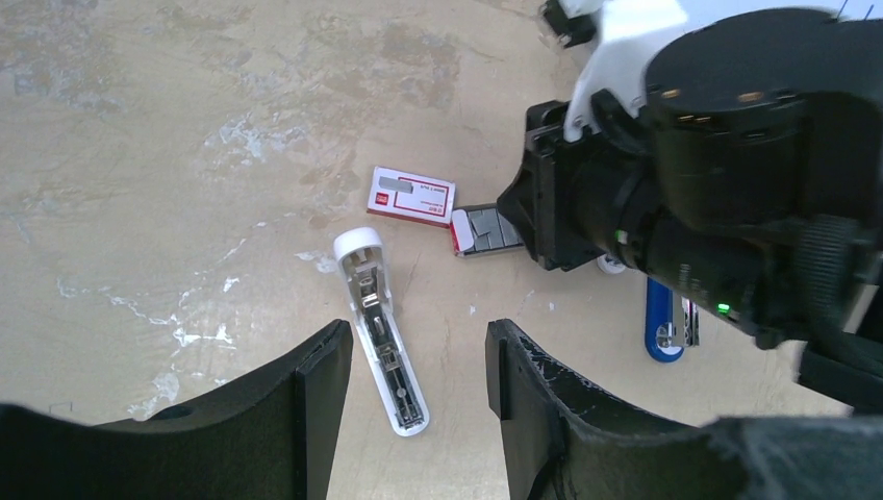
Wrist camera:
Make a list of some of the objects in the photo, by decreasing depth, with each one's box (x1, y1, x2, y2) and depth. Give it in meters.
1. red white box: [368, 166, 455, 228]; 0.363 m
2. white bottle opener: [334, 227, 429, 436]; 0.260 m

